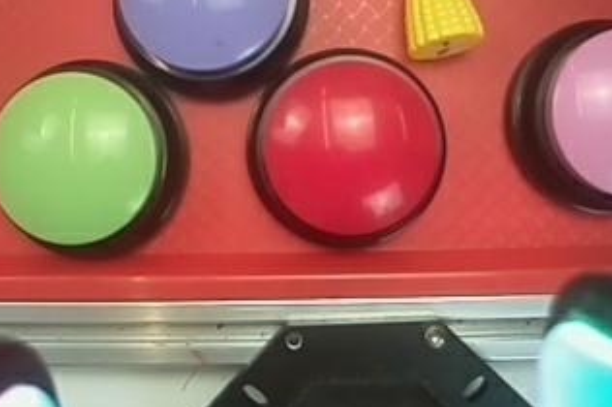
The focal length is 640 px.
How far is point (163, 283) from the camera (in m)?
0.281
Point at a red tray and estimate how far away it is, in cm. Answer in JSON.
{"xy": [215, 225], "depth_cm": 29.1}
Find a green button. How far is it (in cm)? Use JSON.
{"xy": [74, 157], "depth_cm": 25.7}
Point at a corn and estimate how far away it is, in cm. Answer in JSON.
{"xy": [442, 10], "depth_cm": 26.4}
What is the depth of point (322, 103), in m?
0.259
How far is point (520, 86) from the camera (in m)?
0.283
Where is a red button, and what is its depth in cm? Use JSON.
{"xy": [345, 142], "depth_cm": 25.8}
